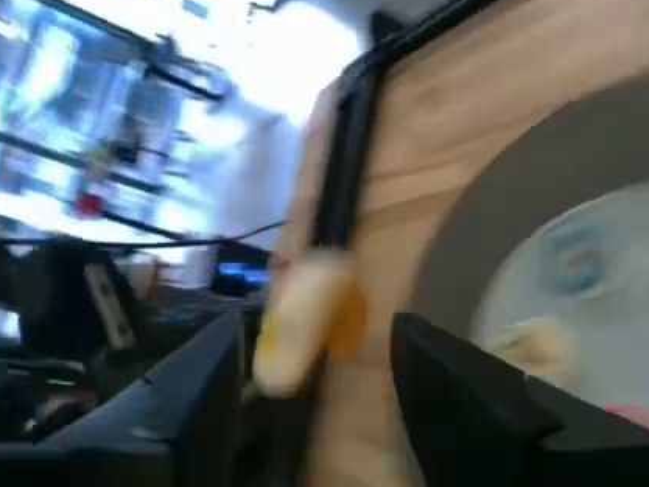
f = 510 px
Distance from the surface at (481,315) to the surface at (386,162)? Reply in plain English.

Measured point to point, the surface at (386,162) and the surface at (481,315) are 230 mm apart.

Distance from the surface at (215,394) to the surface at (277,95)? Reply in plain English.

Measured point to point, the surface at (277,95) and the surface at (215,394) are 3346 mm apart.

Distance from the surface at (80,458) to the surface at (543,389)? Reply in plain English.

Measured point to point, the surface at (543,389) and the surface at (80,458) are 65 mm apart.

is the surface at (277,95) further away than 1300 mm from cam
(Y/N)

Y

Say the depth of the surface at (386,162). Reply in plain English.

From the lens, the surface at (386,162) is about 568 mm away.

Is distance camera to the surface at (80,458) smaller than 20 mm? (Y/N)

N

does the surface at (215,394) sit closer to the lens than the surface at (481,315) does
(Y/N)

Y

